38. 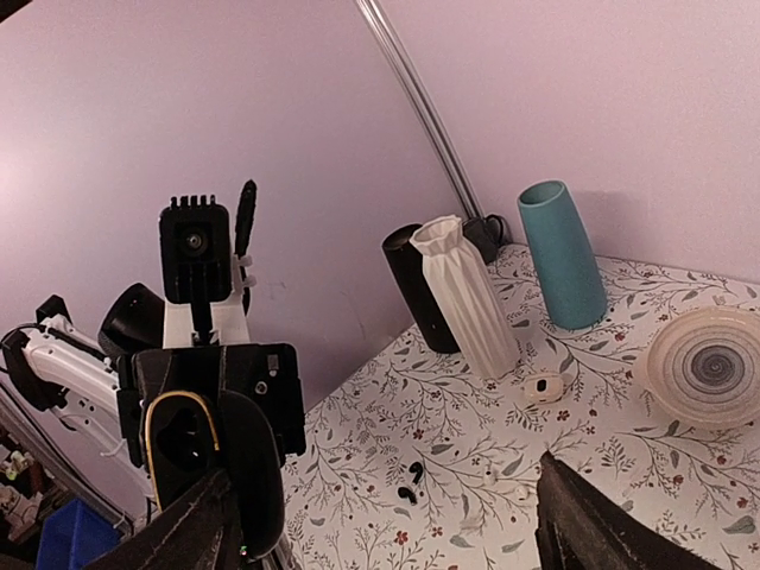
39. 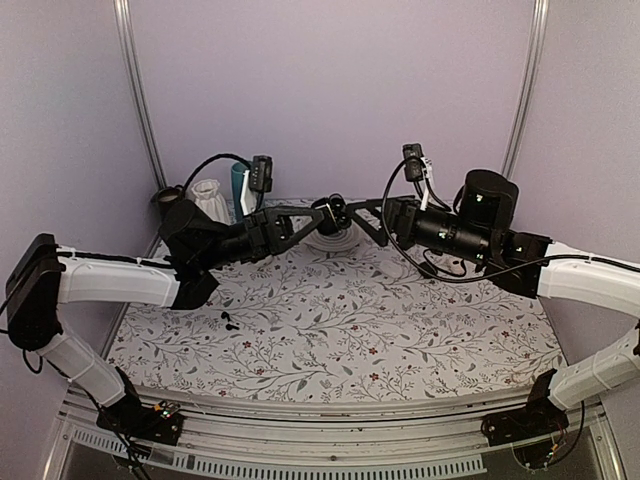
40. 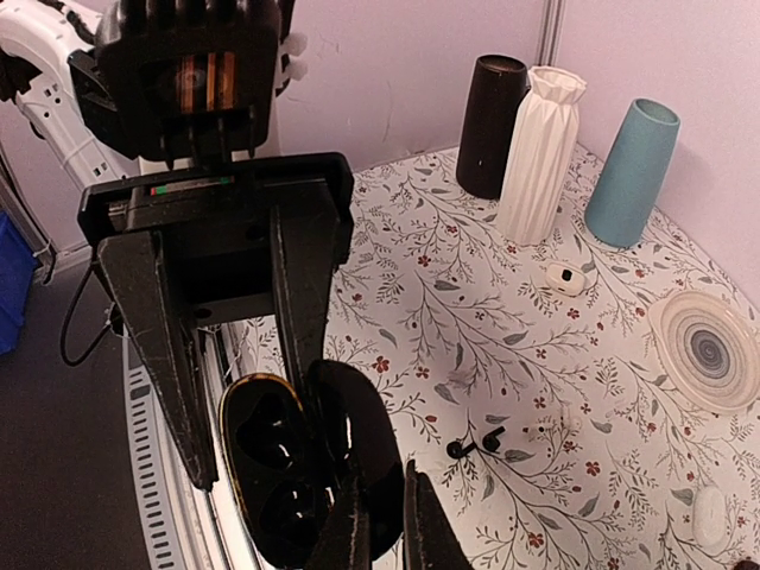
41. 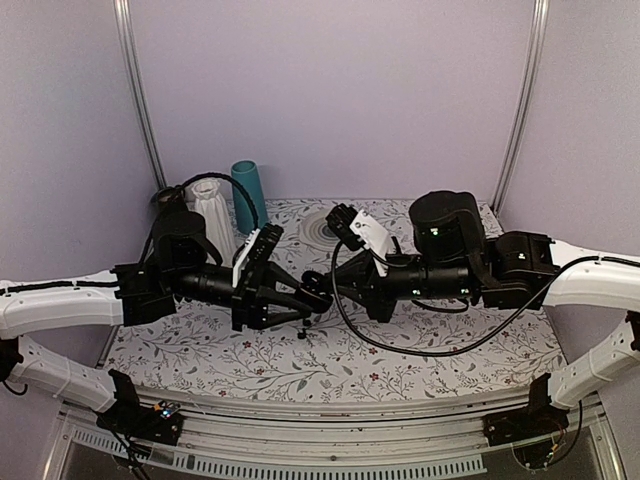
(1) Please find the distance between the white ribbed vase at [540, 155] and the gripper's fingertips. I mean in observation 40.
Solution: 44.0 centimeters
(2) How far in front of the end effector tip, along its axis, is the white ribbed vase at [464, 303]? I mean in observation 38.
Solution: 39.0 centimeters
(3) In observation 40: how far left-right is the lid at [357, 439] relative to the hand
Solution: Left: 0.7 centimeters
